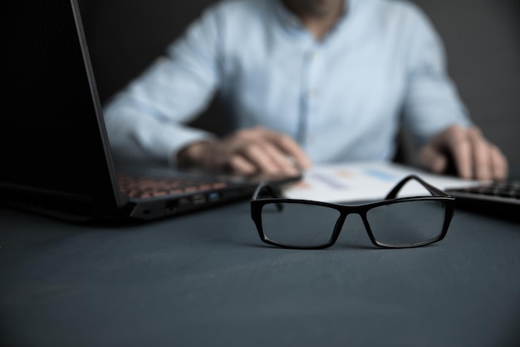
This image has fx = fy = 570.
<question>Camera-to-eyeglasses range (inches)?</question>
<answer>around 17.9 inches</answer>
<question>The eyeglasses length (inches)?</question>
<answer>around 5.9 inches</answer>
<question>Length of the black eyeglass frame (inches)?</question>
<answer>around 5.4 inches</answer>
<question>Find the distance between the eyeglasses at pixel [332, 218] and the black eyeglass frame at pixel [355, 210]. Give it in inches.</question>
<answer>around 3.0 inches</answer>
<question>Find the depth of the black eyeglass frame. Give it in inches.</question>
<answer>around 14.9 inches</answer>
